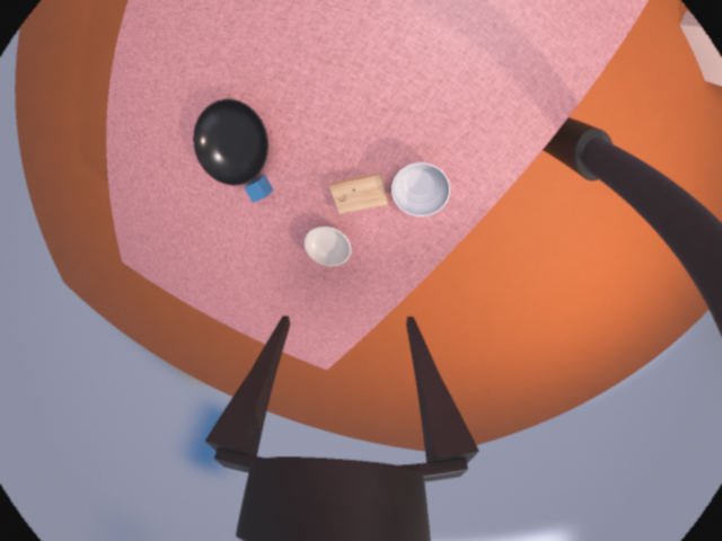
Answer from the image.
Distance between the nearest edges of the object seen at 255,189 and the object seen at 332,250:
9.4 centimeters
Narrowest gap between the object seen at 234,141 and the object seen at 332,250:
12.9 centimeters
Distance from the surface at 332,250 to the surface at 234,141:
26.2 centimeters
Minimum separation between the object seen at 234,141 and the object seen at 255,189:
0.7 centimeters
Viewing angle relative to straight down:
41°
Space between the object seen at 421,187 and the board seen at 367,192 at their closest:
1.7 centimeters
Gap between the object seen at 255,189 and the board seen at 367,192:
10.4 centimeters
